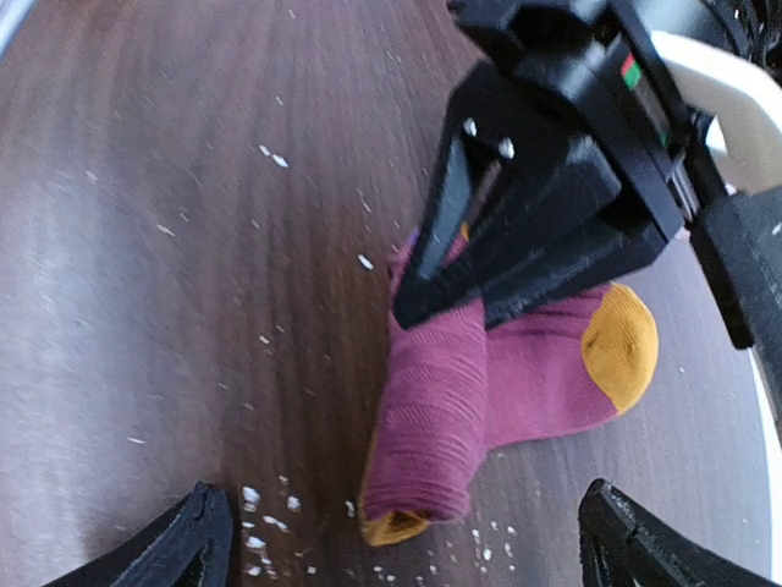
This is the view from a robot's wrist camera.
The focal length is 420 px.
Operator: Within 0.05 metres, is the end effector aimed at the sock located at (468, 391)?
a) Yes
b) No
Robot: a)
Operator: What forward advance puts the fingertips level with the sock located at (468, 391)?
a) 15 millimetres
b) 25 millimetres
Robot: b)
